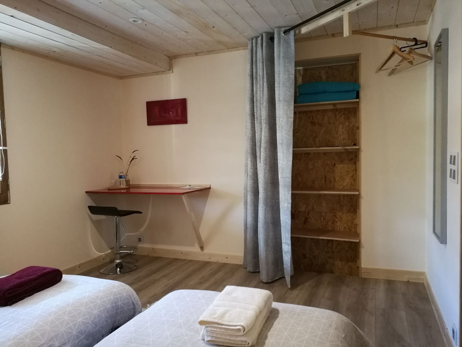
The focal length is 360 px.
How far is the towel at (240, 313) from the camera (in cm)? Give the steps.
Endpoints: (198, 323), (272, 294)
True size ≈ 31.0 cm
Size in the image = √((272 - 198)² + (323 - 294)²) = 79 px
Depth = focal length × true size / size in the image = 360 × 31.0 / 79 = 141.3 cm
